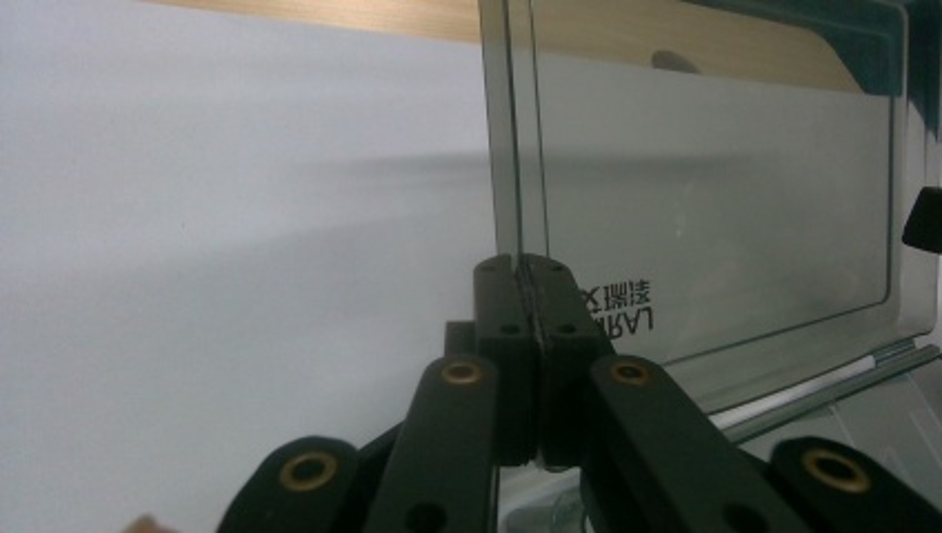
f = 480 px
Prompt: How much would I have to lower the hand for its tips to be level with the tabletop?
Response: The drop is 4.2 cm.

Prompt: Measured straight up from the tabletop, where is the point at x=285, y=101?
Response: It's 0.0 cm up.

